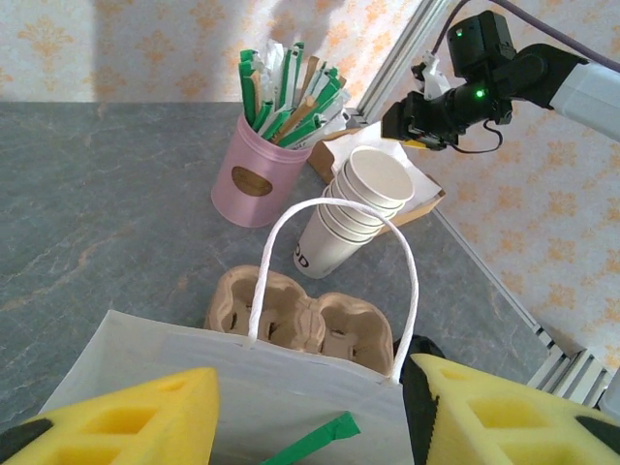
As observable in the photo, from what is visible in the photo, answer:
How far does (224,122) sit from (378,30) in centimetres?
40.1

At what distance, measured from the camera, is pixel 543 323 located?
800 millimetres

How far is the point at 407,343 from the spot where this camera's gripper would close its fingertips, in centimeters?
11.6

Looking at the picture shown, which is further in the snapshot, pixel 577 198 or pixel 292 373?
pixel 577 198

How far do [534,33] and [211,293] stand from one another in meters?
0.739

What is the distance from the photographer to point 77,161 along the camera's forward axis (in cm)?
51.0

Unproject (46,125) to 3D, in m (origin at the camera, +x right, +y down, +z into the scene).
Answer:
(-0.359, -0.150, 0.525)

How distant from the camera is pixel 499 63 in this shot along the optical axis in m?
0.472

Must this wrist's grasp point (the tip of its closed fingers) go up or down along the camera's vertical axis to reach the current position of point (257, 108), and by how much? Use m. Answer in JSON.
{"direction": "up", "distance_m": 0.179}

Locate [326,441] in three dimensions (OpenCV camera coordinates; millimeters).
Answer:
(13, 126, 230)

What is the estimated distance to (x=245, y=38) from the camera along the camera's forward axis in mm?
652

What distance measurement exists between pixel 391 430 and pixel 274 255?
0.350 metres

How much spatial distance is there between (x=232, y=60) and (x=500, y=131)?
0.551 meters

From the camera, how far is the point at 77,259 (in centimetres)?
43.1

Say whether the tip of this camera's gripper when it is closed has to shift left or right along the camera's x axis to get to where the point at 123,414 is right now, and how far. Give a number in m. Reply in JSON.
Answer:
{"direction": "left", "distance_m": 0.036}

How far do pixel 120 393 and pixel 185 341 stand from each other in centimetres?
9.8

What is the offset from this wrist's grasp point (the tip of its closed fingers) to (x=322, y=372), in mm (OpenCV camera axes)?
(7, 36, 100)

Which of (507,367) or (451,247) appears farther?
(451,247)

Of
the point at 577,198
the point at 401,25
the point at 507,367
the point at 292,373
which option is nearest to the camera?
the point at 292,373

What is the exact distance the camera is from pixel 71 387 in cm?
13.6

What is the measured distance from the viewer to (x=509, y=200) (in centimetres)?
80.0

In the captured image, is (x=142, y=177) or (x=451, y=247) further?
(x=451, y=247)

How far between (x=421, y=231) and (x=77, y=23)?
25.62 inches

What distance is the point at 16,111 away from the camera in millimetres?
518

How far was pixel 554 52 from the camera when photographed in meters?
0.412

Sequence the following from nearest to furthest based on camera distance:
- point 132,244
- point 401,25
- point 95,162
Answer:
point 132,244, point 95,162, point 401,25

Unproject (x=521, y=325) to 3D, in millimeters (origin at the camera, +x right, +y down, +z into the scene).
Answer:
(408, 172, 712)
